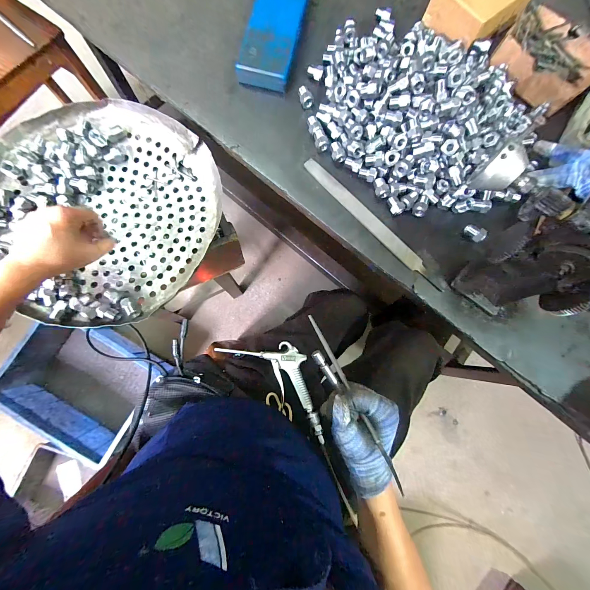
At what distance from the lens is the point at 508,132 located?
0.45 m

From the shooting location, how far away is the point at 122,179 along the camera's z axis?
1.534 feet

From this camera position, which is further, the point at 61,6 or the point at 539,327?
the point at 61,6

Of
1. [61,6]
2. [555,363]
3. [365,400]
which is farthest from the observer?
[61,6]

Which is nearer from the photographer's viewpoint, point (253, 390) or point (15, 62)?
point (253, 390)

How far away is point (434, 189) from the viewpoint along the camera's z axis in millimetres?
417

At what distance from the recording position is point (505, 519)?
2.999 feet

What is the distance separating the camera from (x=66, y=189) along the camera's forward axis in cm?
43.4

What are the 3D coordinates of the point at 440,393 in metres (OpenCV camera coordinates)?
(0.560, 0.380, 0.982)

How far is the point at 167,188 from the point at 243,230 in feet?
1.80

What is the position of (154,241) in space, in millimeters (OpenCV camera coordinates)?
(-246, -95, 447)

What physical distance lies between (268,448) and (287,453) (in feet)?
0.08

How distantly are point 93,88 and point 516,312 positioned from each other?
3.735ft

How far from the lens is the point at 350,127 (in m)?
0.41

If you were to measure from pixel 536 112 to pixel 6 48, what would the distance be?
115.2cm

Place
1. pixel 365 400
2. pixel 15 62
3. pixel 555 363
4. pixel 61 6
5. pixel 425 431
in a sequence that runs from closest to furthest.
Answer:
pixel 365 400, pixel 555 363, pixel 61 6, pixel 15 62, pixel 425 431

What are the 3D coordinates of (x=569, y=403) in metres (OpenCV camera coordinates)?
(0.423, 0.167, 0.393)

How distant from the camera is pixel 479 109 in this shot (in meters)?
0.40

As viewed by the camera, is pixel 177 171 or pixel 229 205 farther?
pixel 229 205

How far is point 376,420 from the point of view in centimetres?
25.8

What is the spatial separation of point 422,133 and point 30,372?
1.29m

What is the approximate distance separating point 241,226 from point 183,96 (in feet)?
1.85

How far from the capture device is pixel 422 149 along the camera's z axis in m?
0.39
